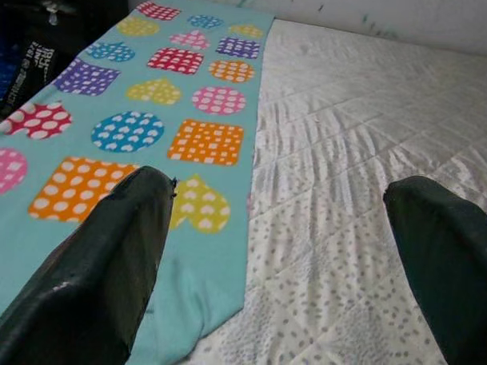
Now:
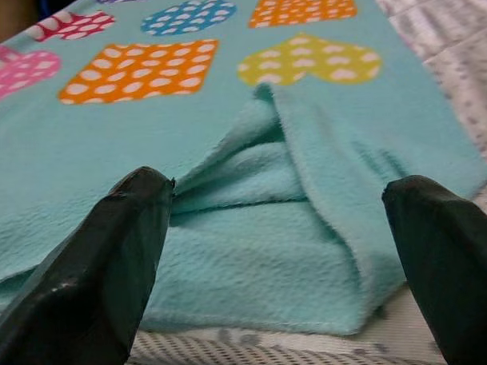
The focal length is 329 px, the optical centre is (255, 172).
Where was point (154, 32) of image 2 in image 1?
[100, 144]
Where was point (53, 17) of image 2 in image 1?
[21, 110]
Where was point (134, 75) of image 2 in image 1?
[82, 196]
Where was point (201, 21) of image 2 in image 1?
[136, 140]
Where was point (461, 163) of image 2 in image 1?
[234, 299]
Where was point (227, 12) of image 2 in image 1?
[156, 133]
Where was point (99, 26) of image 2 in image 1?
[58, 126]
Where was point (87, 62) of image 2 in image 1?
[49, 176]
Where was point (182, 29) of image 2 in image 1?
[121, 147]
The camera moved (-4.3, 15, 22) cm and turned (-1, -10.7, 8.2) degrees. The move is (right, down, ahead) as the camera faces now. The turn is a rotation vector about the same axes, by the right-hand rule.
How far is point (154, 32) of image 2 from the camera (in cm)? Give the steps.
Match in image 1: (100, 144)
Lens distortion: small
Corrected for the turn = (100, 144) rotated by (1, 10.7, -8.2) degrees = (167, 157)
Shift in y = 157 − 32 = 125 px
Pixels from centre = 157 − 172 = -15 px
Depth = (focal length × move down − pixels from centre × move ahead) ÷ shift = (329 × 15 − (-15) × 22) ÷ 125 = (4935 − (-330)) ÷ 125 = 5265 ÷ 125 = 42.1 cm
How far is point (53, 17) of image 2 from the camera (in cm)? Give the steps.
Match in image 1: (21, 110)
Lens distortion: small
Corrected for the turn = (21, 110) rotated by (1, 10.7, -8.2) degrees = (97, 137)
Shift in y = 137 − 17 = 120 px
Pixels from centre = 137 − 172 = -35 px
Depth = (focal length × move down − pixels from centre × move ahead) ÷ shift = (329 × 15 − (-35) × 22) ÷ 120 = (4935 − (-770)) ÷ 120 = 5705 ÷ 120 = 47.5 cm
